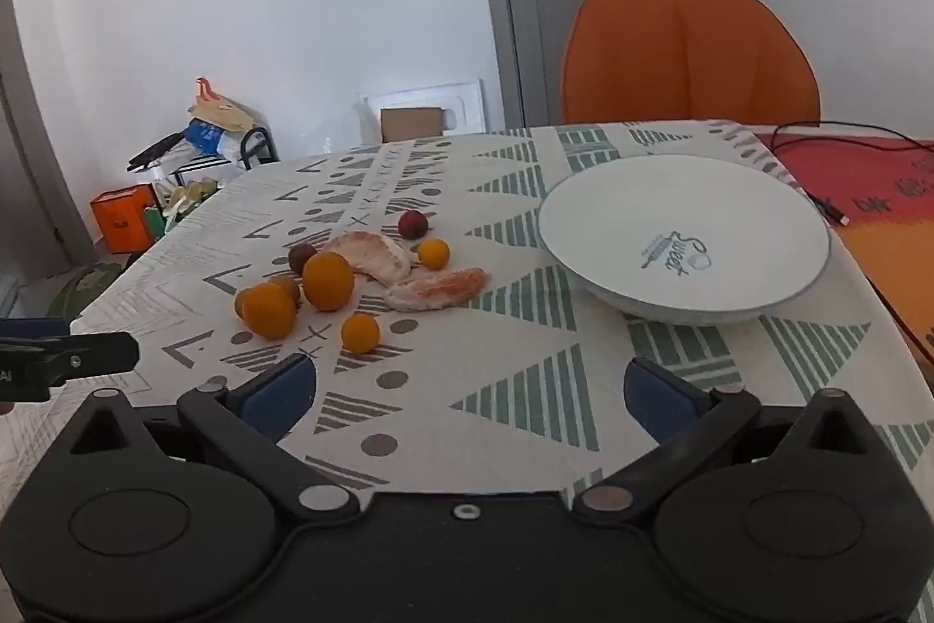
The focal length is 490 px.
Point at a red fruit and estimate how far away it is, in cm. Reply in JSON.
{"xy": [412, 226], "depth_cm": 39.0}
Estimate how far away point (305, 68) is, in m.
1.745
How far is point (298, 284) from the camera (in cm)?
34.6
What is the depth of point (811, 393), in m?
0.199
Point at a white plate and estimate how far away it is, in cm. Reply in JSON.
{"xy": [671, 238], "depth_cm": 33.4}
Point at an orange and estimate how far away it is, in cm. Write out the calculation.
Position in the image: (329, 279)
Edges: (328, 251), (328, 311)
Size in pixels = 311 - 251 = 60 px
Real size ≈ 4.1 cm
Depth = focal length · real size / size in pixels = 490 · 4.1 / 60 = 33.5 cm
